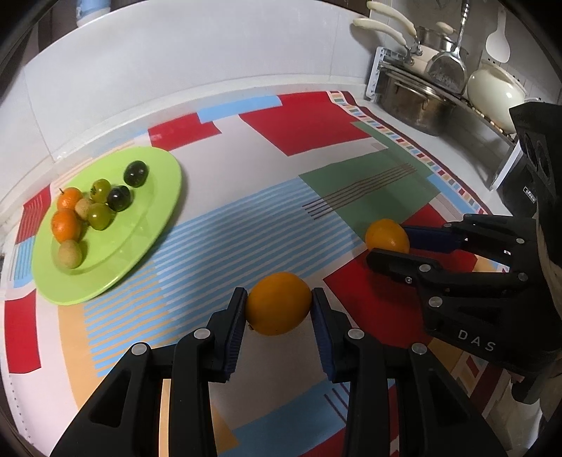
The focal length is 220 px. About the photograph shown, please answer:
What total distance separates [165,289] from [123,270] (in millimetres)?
37

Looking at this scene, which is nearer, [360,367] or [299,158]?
[360,367]

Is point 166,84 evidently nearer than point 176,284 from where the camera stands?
No

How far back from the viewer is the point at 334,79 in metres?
0.388

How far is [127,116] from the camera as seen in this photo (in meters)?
0.239

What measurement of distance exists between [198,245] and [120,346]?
10.6 centimetres

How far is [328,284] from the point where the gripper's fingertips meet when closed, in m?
0.046

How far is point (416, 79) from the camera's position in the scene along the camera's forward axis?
30.0 centimetres

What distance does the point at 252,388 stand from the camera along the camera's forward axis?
110 millimetres

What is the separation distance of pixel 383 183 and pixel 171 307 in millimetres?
255

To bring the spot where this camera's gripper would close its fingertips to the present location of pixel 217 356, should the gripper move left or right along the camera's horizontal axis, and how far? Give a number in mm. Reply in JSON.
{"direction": "left", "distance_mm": 22}

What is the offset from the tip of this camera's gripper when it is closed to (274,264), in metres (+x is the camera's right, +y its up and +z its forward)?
(-0.003, 0.015, 0.033)

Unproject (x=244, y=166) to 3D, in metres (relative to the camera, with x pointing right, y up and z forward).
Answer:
(-0.038, 0.081, 0.233)

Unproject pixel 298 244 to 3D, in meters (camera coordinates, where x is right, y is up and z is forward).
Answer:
(0.016, -0.005, 0.176)

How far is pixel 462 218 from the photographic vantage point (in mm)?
215

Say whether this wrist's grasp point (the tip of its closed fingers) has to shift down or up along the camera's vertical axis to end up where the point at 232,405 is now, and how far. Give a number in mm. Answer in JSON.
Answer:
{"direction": "down", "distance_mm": 68}

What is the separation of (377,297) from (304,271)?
0.061 metres

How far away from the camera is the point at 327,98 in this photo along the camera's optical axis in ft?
1.253

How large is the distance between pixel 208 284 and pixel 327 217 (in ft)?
0.390

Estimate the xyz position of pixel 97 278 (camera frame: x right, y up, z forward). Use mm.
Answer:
(-146, -32, 126)

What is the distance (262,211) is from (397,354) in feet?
0.521

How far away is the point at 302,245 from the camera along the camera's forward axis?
17.5 centimetres

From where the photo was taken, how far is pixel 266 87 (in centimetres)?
32.7

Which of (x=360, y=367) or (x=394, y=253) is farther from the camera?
(x=394, y=253)

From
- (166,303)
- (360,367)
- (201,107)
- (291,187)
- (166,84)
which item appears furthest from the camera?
(201,107)

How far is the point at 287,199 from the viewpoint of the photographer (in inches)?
8.09

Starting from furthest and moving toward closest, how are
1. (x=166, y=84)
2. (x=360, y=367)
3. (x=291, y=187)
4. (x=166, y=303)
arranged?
1. (x=166, y=84)
2. (x=291, y=187)
3. (x=166, y=303)
4. (x=360, y=367)
